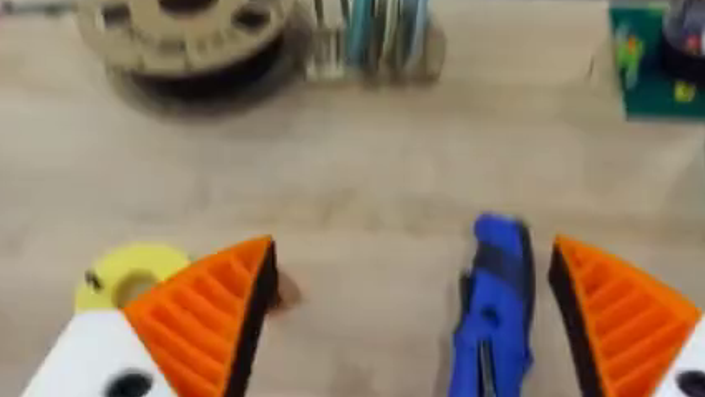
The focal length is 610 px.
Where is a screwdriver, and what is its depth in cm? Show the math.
Location: (491, 338)
Opposite edges: (453, 364), (526, 371)
Size in pixels = √((526 − 453)² + (371 − 364)²) = 73 px
True size ≈ 4.9 cm
Distance from the camera = focal length × true size ÷ size in pixels = 610 × 4.9 ÷ 73 = 40.9 cm
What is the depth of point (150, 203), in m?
0.516
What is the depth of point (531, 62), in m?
0.610
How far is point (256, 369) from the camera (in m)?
0.439
